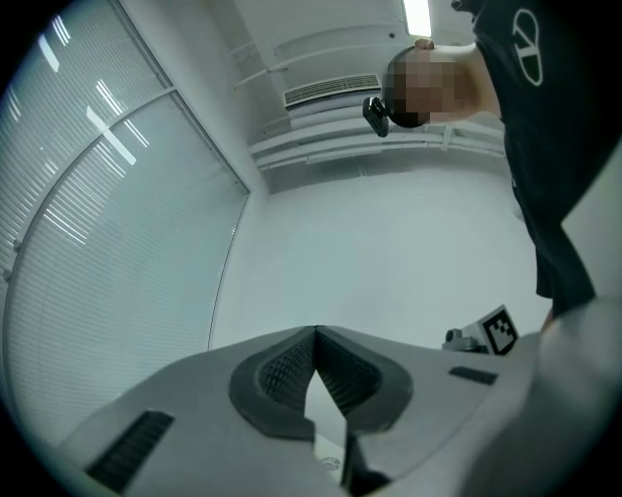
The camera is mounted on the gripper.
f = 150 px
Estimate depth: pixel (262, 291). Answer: Pixel (262, 291) sits about 47.2 in away.
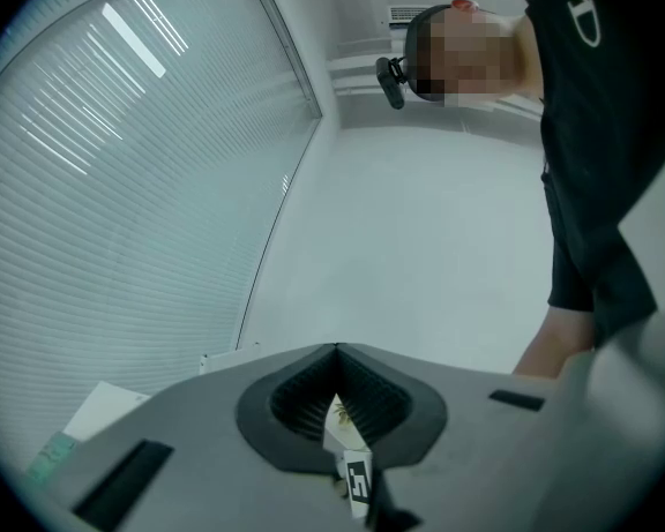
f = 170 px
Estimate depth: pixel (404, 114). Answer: Pixel (404, 114) sits about 48.8 in away.
